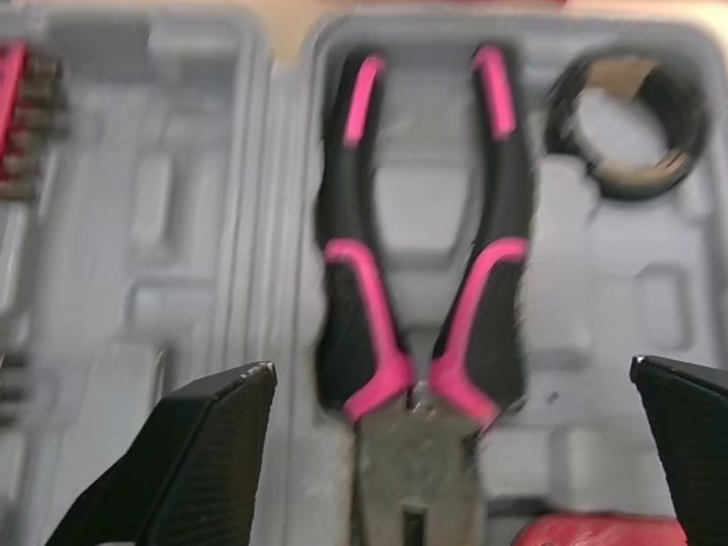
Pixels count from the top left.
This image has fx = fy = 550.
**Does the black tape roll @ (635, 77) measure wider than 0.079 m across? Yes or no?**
no

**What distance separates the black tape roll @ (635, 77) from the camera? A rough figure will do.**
16 cm

